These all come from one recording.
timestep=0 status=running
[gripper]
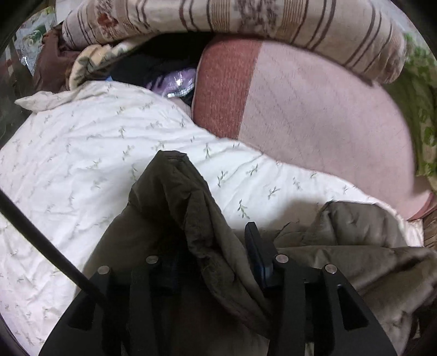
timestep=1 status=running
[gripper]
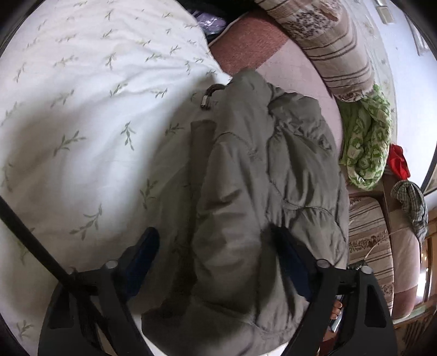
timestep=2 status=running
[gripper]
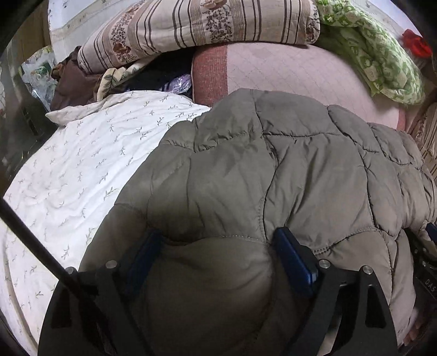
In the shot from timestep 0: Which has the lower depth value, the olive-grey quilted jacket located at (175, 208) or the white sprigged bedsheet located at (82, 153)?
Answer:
the olive-grey quilted jacket
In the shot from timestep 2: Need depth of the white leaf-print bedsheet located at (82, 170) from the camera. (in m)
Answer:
0.259m
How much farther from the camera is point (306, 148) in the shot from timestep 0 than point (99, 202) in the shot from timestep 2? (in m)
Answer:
0.047m
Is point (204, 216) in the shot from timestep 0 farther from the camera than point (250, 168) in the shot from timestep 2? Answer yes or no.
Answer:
no
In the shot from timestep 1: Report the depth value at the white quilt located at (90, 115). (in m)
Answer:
0.094m
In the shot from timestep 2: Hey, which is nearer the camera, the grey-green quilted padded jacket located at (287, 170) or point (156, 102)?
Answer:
the grey-green quilted padded jacket located at (287, 170)
